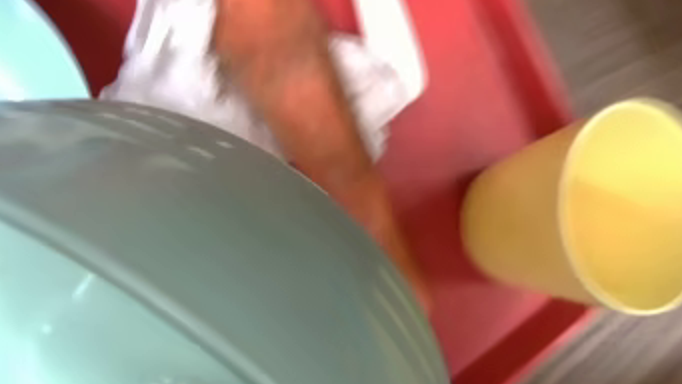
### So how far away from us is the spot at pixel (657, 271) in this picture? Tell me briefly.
Approximately 22.7 cm.

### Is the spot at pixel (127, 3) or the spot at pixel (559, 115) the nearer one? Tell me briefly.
The spot at pixel (127, 3).

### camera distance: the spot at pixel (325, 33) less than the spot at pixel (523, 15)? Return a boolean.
True

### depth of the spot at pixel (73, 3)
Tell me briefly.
Looks like 24.1 cm.

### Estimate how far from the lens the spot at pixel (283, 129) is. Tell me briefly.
Estimated at 23.5 cm.

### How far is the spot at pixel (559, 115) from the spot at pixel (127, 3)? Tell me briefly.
18.2 cm

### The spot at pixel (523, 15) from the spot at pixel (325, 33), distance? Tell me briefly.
It's about 10.8 cm.

